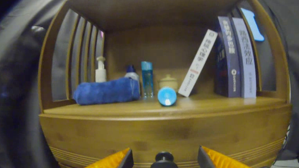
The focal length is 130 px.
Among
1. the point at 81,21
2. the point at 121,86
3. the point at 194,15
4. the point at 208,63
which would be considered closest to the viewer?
the point at 121,86

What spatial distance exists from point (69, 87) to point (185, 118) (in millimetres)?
331

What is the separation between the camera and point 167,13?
445 millimetres

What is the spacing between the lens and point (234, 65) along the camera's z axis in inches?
10.77

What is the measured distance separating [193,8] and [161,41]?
229mm

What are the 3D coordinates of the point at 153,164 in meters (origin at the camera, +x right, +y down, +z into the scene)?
(0.002, 0.112, 0.127)

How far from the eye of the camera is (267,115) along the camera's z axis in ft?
0.468

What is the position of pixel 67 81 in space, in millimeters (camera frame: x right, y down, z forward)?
(-240, -20, 318)

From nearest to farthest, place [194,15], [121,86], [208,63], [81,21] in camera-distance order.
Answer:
1. [121,86]
2. [81,21]
3. [194,15]
4. [208,63]

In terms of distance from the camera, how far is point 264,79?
0.526 m

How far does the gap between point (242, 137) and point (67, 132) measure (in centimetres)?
30.3

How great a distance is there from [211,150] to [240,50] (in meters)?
0.280

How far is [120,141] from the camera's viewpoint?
170 millimetres

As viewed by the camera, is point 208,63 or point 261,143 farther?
point 208,63

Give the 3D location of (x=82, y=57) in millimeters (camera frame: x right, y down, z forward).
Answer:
(-240, -118, 405)

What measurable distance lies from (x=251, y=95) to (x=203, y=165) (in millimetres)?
244

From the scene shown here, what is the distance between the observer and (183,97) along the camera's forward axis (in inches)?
13.55

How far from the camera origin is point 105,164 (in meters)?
0.093

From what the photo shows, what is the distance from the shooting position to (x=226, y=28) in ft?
0.925

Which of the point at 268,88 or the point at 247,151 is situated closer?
the point at 247,151

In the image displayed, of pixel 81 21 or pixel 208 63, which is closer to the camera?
pixel 81 21

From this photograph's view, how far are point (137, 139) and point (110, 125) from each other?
0.046 metres

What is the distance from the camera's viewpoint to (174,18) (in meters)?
0.489
